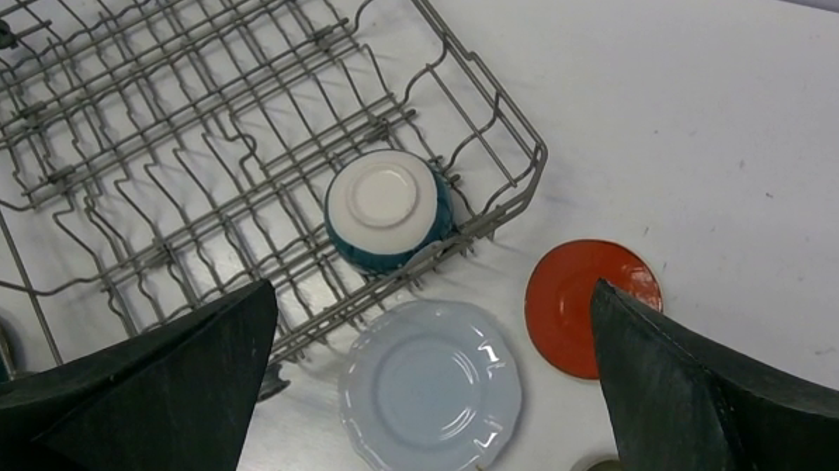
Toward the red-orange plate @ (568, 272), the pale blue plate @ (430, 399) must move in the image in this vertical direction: up.
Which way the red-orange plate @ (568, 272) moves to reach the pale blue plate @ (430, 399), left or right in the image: left.
